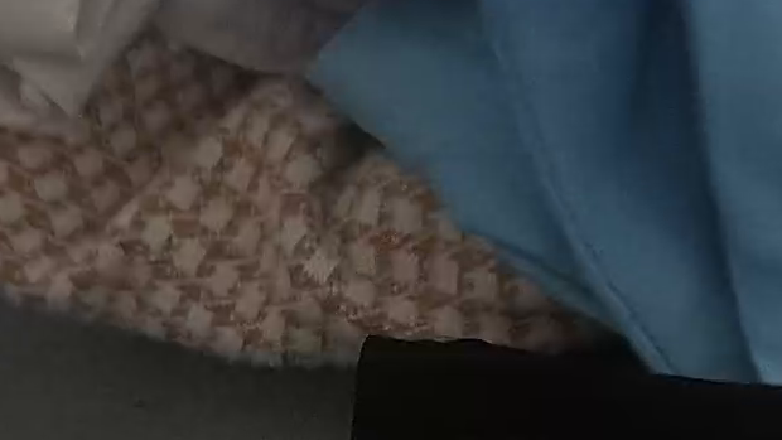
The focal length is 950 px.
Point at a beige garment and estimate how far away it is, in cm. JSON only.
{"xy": [211, 209], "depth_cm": 23.5}
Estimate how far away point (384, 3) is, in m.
0.216
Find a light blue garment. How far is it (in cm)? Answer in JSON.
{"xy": [771, 38], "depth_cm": 15.7}
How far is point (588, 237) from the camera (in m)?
0.179
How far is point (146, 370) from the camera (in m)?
0.279
